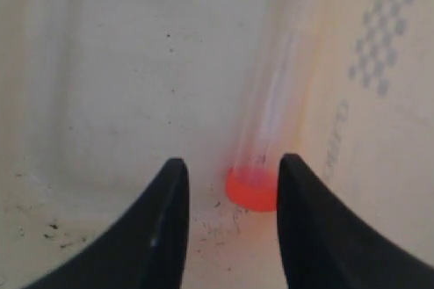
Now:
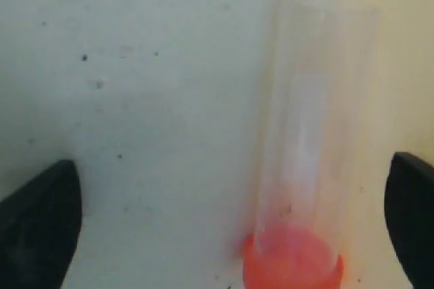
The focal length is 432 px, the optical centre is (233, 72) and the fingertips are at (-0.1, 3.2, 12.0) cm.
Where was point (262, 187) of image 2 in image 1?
[241, 142]
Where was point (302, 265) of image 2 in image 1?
[258, 185]
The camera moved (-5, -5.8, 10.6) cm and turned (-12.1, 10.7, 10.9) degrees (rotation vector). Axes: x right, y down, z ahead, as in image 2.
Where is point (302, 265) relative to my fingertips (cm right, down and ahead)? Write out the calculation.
Match in image 1: (258, 185)
Lens distortion: small
With the camera's turn undone = (258, 185) rotated by (12.1, -10.7, -10.9) degrees = (190, 93)
Disparity in y = 93 - 265 = -172 px
Pixels from centre = 93 - 72 = 21 px
Depth = (focal length * move down - pixels from centre * move ahead) / disparity = (432 * (-5.8) - 21 * 10.6) / (-172) = (-2505.6 - 222.6) / (-172) = -2728.2 / (-172) = 15.9 cm
Right of the camera = (x - centre x) * depth / focal length = (302 - 233) * 15.9 / 432 = 2.5 cm
Down from the camera = (y - centre y) * depth / focal length = (265 - 72) * 15.9 / 432 = 7.1 cm
From the fingertips = (right, down, depth) - fingertips = (2.5, 7.1, 15.9) - (-0.1, 3.2, 12.0) = (2.6, 3.9, 3.9) cm
Between the fingers? no
